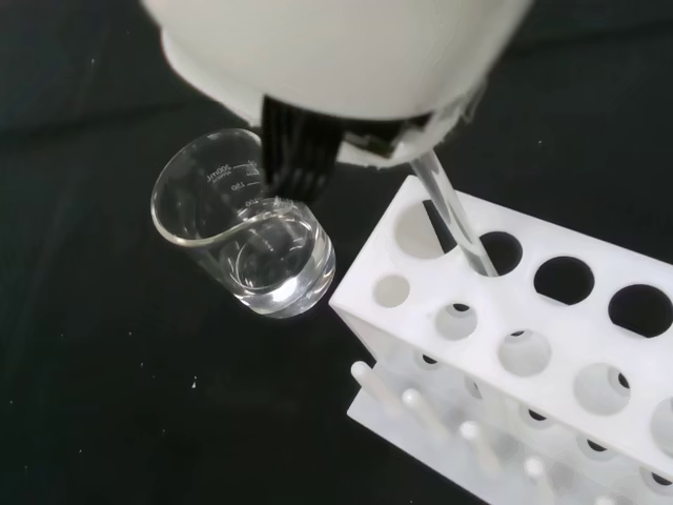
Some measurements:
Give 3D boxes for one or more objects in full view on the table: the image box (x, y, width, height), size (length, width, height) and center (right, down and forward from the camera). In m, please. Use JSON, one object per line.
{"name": "clear glass beaker", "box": [150, 129, 185, 189], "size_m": [0.068, 0.064, 0.100], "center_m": [-0.046, -0.009, 0.356]}

